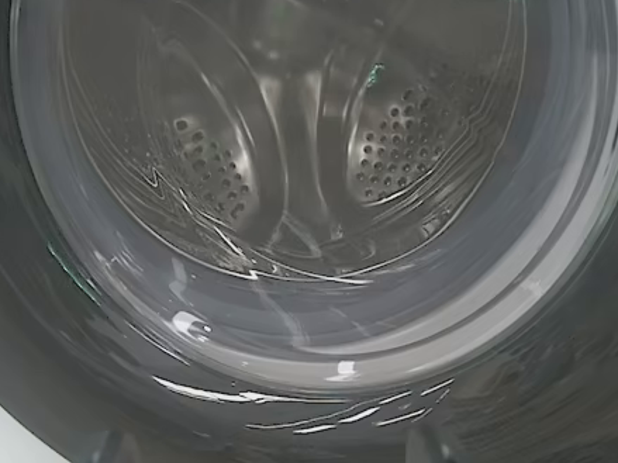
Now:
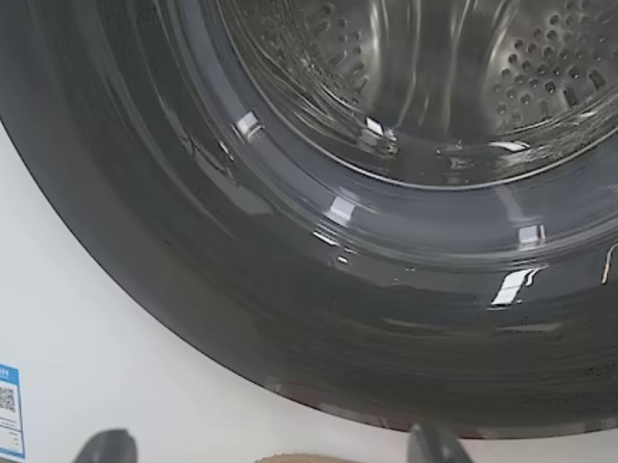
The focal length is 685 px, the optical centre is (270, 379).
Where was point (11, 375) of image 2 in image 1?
out of view
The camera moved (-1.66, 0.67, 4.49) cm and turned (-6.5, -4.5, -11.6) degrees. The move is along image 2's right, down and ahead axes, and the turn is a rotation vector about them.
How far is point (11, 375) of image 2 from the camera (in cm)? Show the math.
Match in image 1: out of view, so can't triangulate
Estimated depth ≈ 51.5 cm
